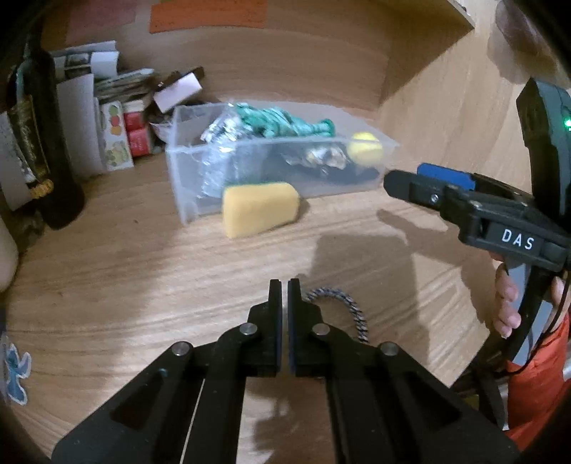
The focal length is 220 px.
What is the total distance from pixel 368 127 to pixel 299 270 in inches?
8.81

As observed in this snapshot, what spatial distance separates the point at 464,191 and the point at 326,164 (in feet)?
0.48

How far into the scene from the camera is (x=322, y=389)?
109 millimetres

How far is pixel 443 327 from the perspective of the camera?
14.1 cm

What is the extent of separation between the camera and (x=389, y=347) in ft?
0.21

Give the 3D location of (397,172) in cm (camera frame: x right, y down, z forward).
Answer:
(7.1, -3.7, 12.2)

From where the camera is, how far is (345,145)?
20.3 centimetres

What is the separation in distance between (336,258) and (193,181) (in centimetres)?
13.8

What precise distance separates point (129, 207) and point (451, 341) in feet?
1.14

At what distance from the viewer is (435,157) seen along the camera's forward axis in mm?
354

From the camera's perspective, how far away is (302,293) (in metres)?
0.16

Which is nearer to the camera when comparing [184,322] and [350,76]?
[184,322]

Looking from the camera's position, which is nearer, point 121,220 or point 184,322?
point 184,322

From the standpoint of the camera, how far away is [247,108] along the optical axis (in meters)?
0.19

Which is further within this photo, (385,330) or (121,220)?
(121,220)

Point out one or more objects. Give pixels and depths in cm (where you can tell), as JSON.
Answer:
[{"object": "green knitted cloth", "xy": [282, 121], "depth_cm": 17.8}, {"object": "yellow sponge", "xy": [259, 209], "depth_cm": 17.8}, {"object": "yellow ball", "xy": [366, 148], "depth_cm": 21.7}, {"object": "clear plastic bin", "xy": [371, 184]}]

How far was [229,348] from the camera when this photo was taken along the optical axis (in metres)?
0.07

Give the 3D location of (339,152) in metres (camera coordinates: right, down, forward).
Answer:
(0.056, -0.079, 0.209)
